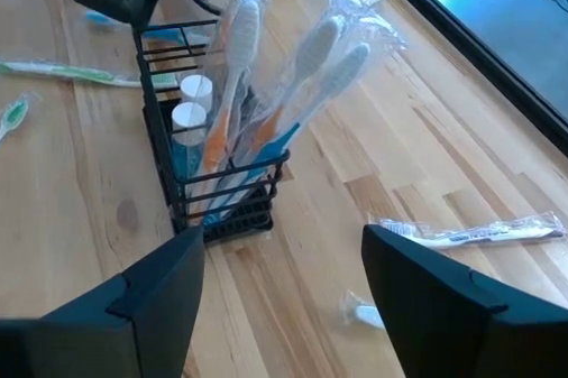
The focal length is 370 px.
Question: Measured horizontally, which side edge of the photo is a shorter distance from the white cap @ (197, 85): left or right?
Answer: Left

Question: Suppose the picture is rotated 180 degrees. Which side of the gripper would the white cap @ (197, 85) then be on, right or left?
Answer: Right

